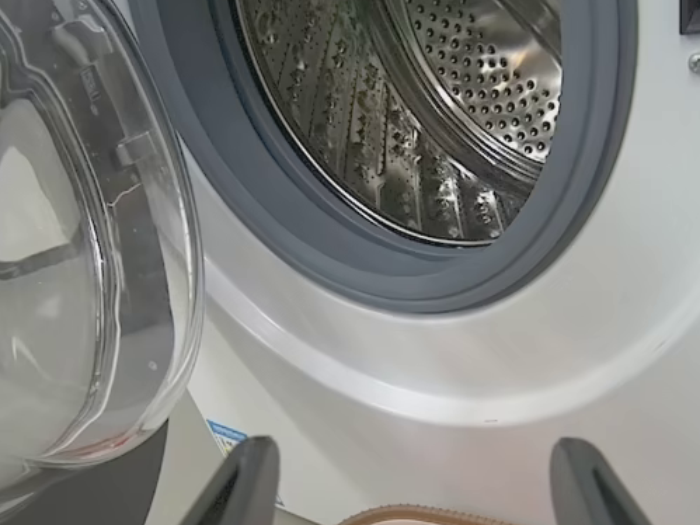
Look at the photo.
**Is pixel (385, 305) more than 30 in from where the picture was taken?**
No

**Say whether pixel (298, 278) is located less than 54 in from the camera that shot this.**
Yes

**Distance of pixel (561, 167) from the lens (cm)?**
The depth is 37.0 cm.

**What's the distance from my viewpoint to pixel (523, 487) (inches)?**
Around 18.8 in.

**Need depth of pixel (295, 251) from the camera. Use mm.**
Roughly 547 mm from the viewpoint.

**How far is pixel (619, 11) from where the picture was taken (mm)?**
That's 326 mm.

